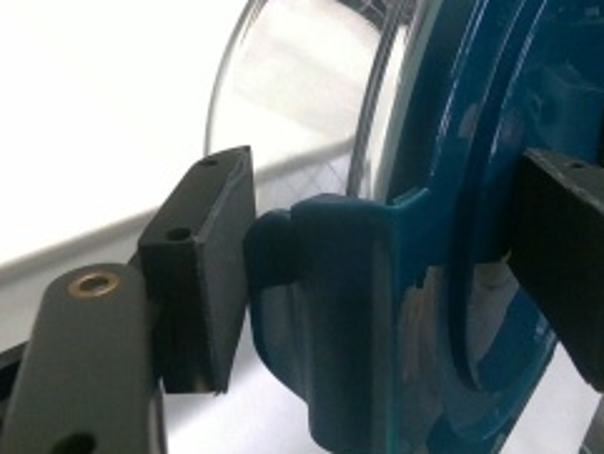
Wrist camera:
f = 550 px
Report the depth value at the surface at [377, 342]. Its depth is about 9.1 centimetres.
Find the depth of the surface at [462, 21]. Its depth is about 8.5 centimetres.
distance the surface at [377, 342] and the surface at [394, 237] 2.0 centimetres
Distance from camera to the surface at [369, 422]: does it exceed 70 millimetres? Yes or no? Yes.
